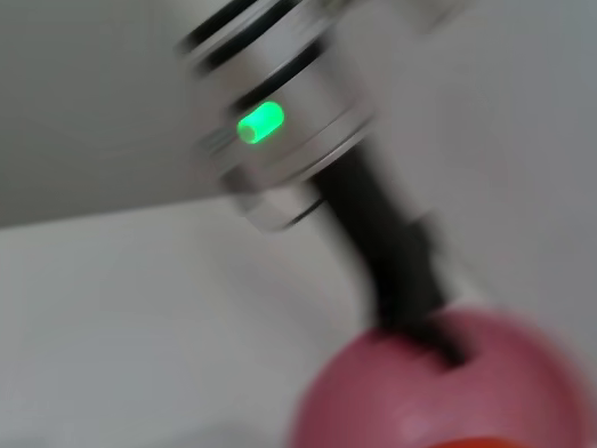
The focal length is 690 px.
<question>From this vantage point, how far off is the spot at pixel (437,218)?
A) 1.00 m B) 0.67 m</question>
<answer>B</answer>
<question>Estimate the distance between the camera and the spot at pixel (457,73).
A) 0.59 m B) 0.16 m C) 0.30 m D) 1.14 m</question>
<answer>A</answer>
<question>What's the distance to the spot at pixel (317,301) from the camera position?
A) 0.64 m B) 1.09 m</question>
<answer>A</answer>
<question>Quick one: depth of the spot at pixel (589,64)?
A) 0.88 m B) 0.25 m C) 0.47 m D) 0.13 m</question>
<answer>C</answer>
